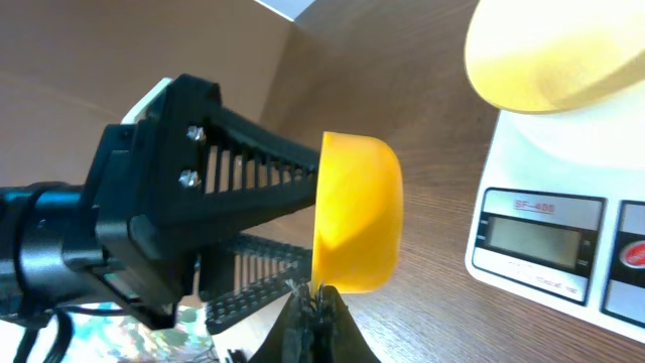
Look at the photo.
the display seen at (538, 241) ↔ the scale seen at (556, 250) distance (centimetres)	1.0
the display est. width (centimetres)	1.9
